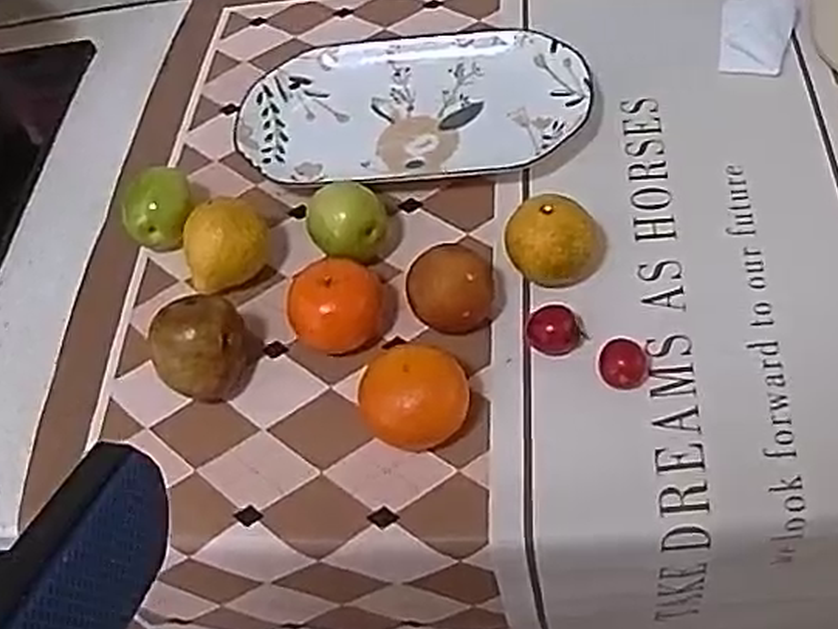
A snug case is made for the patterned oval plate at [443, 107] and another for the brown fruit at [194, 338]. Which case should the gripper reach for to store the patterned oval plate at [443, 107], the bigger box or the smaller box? the bigger box
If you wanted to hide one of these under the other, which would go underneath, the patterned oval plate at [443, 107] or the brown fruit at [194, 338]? the brown fruit
